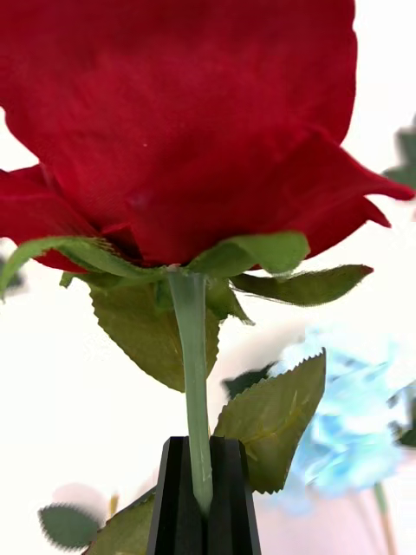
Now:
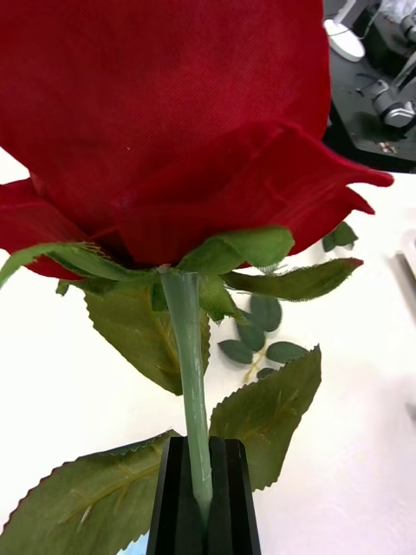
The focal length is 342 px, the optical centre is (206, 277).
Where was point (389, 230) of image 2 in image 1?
out of view
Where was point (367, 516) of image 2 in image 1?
out of view
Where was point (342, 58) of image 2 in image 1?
out of view
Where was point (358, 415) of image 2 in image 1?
out of view
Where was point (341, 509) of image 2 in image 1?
out of view
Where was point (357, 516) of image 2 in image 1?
out of view
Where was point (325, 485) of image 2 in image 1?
out of view
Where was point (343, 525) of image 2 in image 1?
out of view
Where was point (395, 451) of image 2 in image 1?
out of view
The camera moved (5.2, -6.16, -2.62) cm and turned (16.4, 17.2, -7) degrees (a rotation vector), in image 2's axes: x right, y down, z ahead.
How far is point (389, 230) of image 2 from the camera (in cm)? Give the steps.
Same point in image 1: out of view, so can't triangulate
Estimated depth ≈ 68.1 cm
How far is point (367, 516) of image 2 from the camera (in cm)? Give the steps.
Same point in image 1: out of view, so can't triangulate
Estimated depth ≈ 40.1 cm
